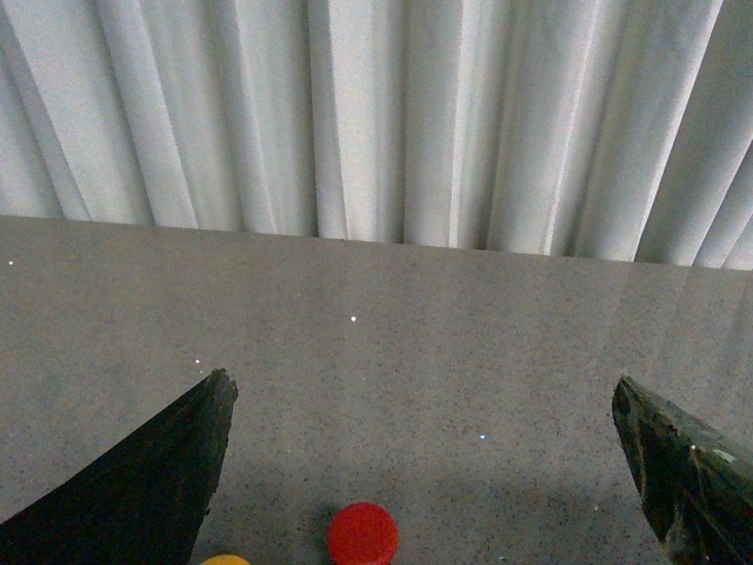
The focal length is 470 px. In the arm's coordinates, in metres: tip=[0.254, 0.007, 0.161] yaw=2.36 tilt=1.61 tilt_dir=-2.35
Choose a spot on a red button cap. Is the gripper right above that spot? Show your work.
Red button cap: at (362, 533)
Spot straight below the gripper: below the picture
Offset right in the picture ≈ -0.011 m
Offset up in the picture ≈ 0.079 m
Picture right, in the arm's axes = (cos(yaw), sin(yaw)) = (cos(2.36), sin(2.36)) = (-0.710, 0.704)
Picture up, in the arm's axes = (-sin(yaw), cos(yaw)) = (-0.704, -0.710)
Move = offset right × picture right + offset up × picture up = -0.011 × (-0.710, 0.704) + 0.079 × (-0.704, -0.710) = (-0.048, -0.064) m
New position = tip + move = (0.254, 0.007) + (-0.048, -0.064) = (0.206, -0.057) m
Distance to move = √((-0.048)² + (-0.064)²) = 0.080 m
Lined up (within 0.02 m)? 0.080 ≥ 0.02, so no
